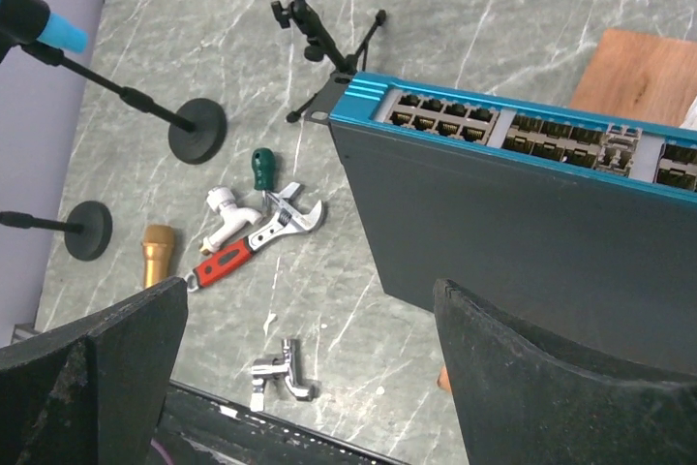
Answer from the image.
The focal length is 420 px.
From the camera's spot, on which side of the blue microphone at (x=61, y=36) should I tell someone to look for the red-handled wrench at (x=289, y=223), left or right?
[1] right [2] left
1
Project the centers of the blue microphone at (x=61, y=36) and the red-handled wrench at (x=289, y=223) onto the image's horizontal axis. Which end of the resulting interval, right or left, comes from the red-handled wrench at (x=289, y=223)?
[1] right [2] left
1
